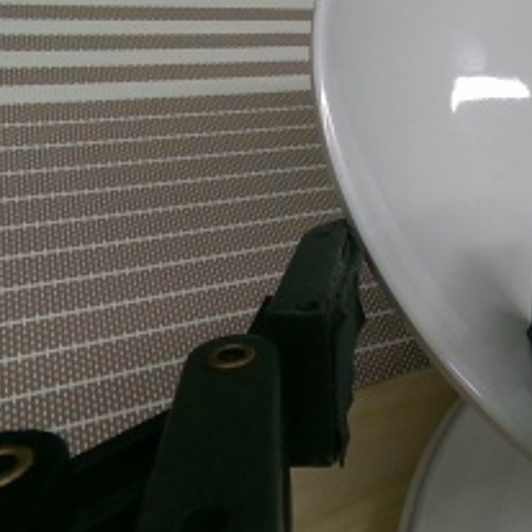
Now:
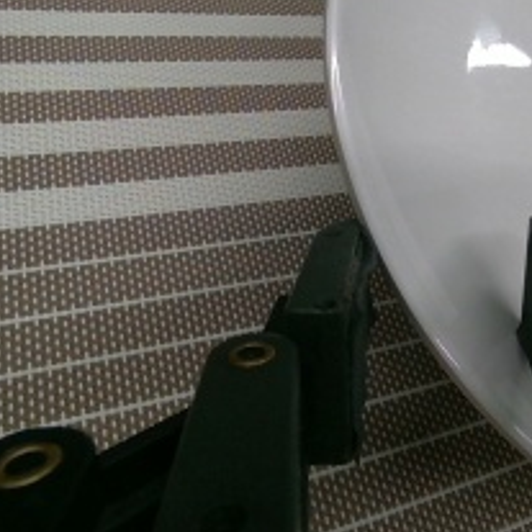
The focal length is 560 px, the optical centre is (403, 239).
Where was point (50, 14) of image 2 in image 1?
out of view
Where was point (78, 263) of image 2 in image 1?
[63, 122]
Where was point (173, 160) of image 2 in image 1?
[124, 73]
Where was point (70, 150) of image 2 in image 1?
[58, 65]
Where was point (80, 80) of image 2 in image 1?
[65, 29]
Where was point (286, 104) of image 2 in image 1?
[201, 45]
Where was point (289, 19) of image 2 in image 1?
out of view
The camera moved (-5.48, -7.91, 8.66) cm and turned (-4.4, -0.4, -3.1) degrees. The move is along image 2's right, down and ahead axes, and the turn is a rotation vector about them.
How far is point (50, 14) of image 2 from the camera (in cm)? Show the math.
Same point in image 1: out of view, so can't triangulate
Depth ≈ 17.3 cm
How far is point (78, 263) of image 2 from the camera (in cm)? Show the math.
Same point in image 1: (63, 122)
Lens distortion: small
Corrected for the turn = (63, 122) rotated by (4.4, 0.4, 3.1) degrees = (70, 58)
Shift in y = 58 - 263 = -205 px
Pixels from centre = 58 - 239 = -181 px
Depth = (focal length · move down - pixels from centre · move ahead) / shift = (560 · (-7.91) - (-181) · 8.66) / (-205) = (-4429.6 - (-1567.46)) / (-205) = -2862.14 / (-205) = 14.0 cm
